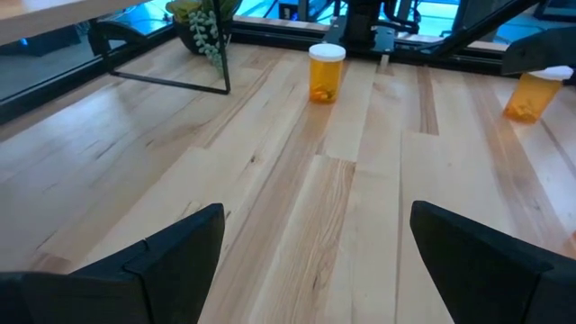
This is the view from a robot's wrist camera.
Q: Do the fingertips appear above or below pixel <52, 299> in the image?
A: The fingertips appear above pixel <52, 299> in the image.
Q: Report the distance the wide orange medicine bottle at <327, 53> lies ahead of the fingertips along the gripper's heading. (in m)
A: 0.286 m or so.
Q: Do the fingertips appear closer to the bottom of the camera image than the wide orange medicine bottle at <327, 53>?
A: Yes.
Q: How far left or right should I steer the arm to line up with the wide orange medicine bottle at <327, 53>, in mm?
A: About 33 mm right, I think.
